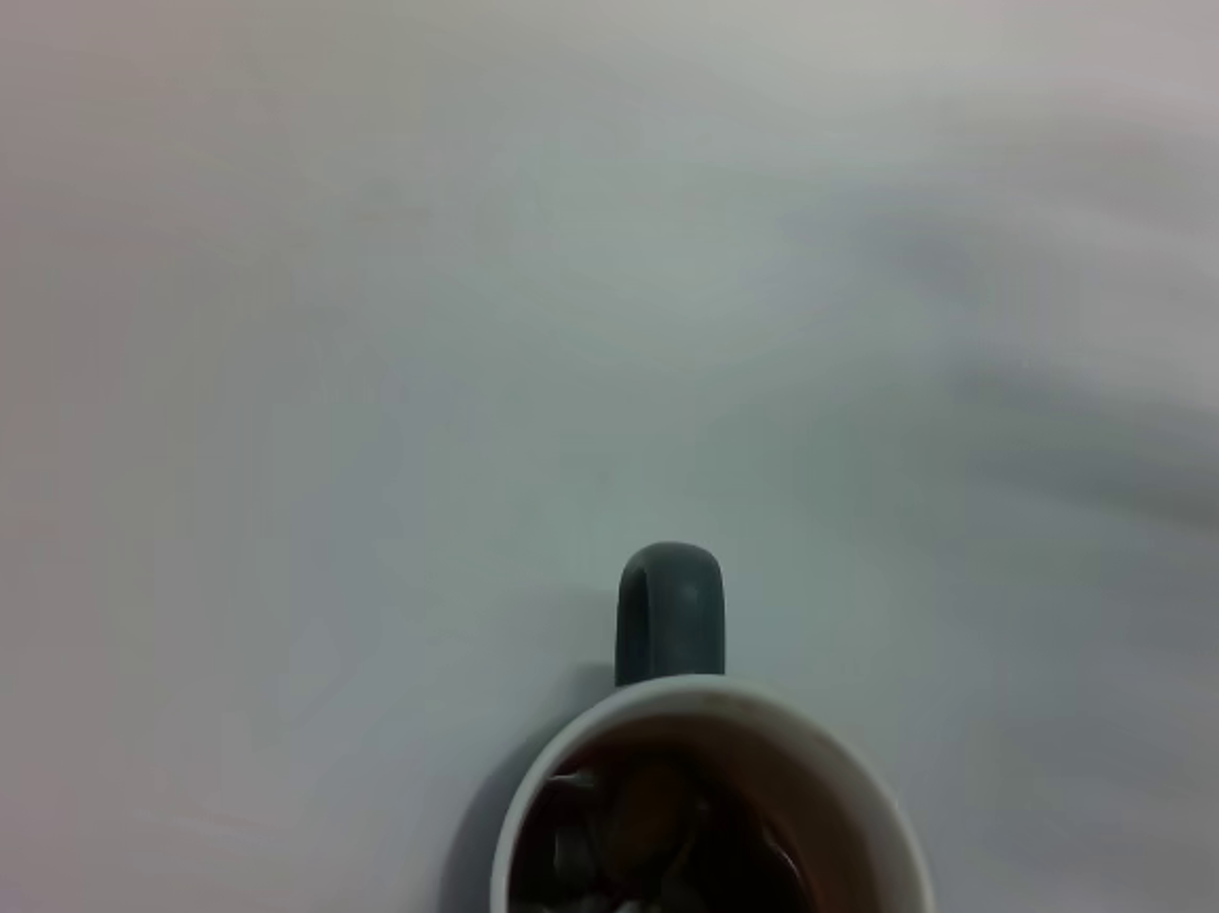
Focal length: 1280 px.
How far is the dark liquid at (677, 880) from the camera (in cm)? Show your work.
Real size ~ 6.8 cm
Edges: (510, 880), (801, 880)
Size in pixels = 801 - 510 = 291 px
Depth = focal length * real size / size in pixels = 1280 * 6.8 / 291 = 29.9 cm
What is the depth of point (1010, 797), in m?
0.32
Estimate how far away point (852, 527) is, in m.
0.34
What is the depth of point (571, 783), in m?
0.29
